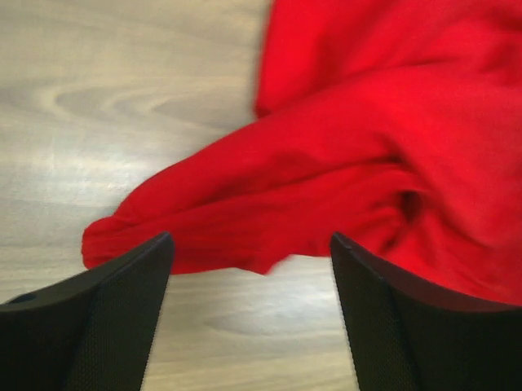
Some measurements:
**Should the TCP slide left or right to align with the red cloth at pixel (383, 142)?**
The red cloth at pixel (383, 142)? right.

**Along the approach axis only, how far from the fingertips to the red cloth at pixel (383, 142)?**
0.080 metres ahead.

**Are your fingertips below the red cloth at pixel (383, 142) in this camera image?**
Yes.

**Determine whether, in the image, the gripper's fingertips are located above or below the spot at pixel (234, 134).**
In the image, the gripper's fingertips are below the spot at pixel (234, 134).

